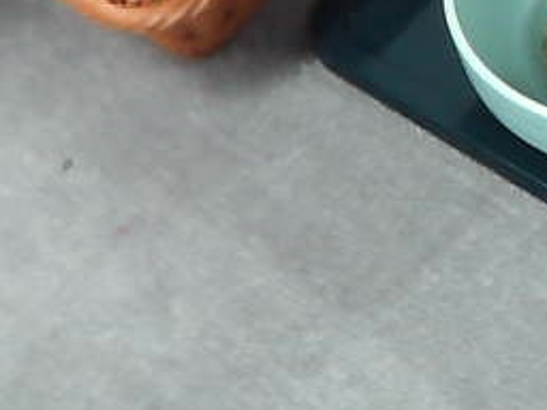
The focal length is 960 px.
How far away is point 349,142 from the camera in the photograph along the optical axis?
1.228ft

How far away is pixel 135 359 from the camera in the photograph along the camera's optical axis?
34.3 centimetres

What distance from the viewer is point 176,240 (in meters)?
0.366

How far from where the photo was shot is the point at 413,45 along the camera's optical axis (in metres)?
0.388

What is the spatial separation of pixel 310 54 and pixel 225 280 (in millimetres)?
105

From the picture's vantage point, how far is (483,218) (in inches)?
13.69

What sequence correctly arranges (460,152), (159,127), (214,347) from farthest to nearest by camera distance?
(159,127) > (460,152) > (214,347)

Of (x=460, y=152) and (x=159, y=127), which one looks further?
(x=159, y=127)

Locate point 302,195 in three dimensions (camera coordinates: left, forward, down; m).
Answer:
(-0.011, 0.366, -0.003)

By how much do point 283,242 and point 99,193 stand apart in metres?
0.081

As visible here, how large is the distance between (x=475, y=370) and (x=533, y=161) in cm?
7.8

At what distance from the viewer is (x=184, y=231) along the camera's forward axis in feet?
1.204

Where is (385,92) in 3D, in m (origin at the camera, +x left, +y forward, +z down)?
(-0.042, 0.379, -0.042)

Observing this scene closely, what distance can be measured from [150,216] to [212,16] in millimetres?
80

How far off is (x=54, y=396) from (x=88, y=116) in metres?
0.126

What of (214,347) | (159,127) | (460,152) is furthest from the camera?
(159,127)

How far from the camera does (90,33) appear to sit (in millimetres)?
430

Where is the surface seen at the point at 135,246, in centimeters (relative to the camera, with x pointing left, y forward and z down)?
(5.3, 36.8, 1.6)

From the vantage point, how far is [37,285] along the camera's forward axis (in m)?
0.368

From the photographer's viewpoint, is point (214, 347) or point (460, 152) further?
point (460, 152)

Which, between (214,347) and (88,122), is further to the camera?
(88,122)

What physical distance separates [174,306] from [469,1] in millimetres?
144

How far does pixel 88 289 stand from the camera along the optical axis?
36.2 cm
